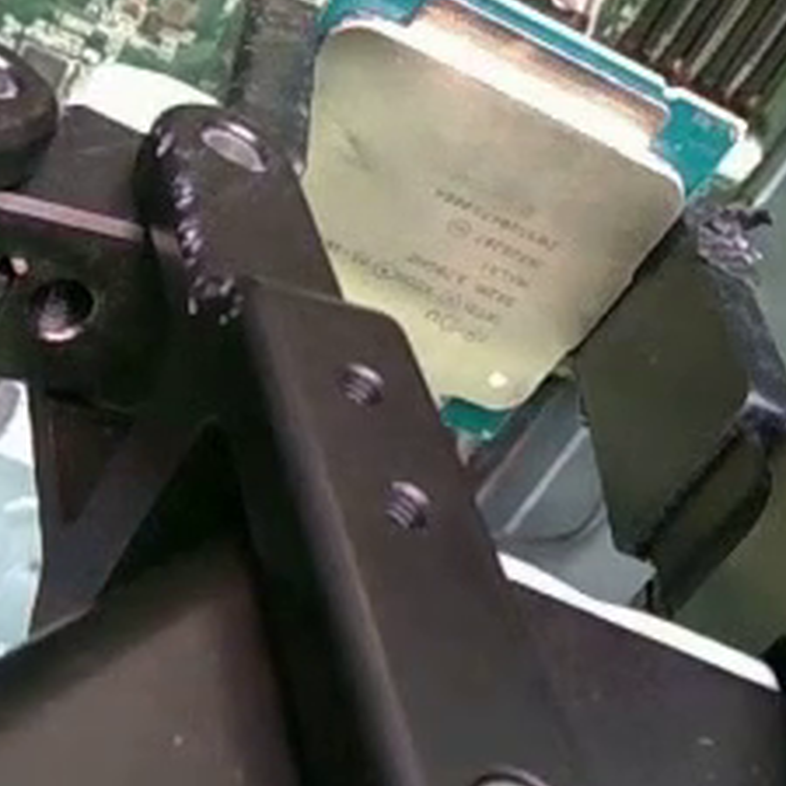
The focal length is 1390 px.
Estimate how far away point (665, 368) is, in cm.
13.7
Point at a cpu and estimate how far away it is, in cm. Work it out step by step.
Position in the image: (487, 211)
Edge pixels: (316, 53), (624, 289)
Size in pixels = sqrt((624 - 316)**2 + (289 - 53)**2) = 388 px
True size ~ 4.2 cm
Depth = focal length * true size / size in pixels = 1390 * 4.2 / 388 = 15.0 cm
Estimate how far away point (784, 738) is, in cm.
8.7
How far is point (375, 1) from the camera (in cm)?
14.1
